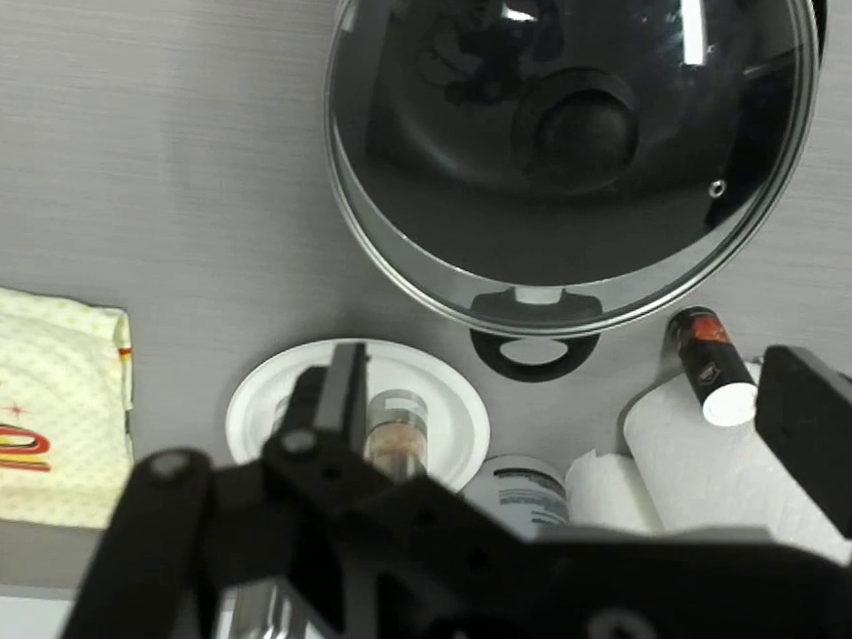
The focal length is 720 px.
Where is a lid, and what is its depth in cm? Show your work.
Location: (463, 209)
Endpoints: (326, 137), (806, 137)
Span in pixels = 806 - 326 = 480 px
Real span: about 25.1 cm
Depth = focal length * real span / span in pixels = 720 * 25.1 / 480 = 37.6 cm
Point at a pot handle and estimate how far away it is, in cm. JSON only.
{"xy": [536, 373], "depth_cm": 49.5}
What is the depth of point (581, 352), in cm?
49.7
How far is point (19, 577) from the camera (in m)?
0.641
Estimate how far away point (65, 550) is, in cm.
67.3
